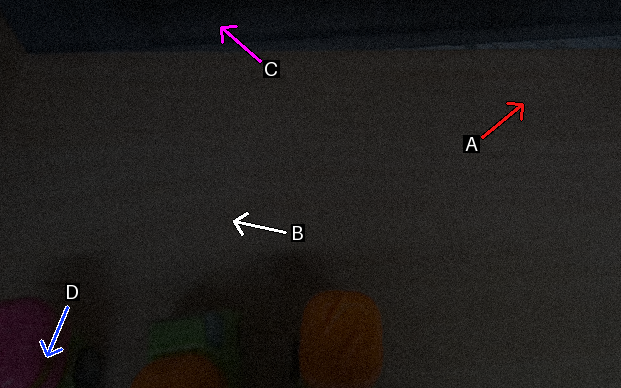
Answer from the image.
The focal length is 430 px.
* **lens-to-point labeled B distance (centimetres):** 18.8
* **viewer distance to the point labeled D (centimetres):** 13.1
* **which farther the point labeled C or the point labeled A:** point labeled C
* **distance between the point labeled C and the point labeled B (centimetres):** 22.9
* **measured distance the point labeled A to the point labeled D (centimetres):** 23.0
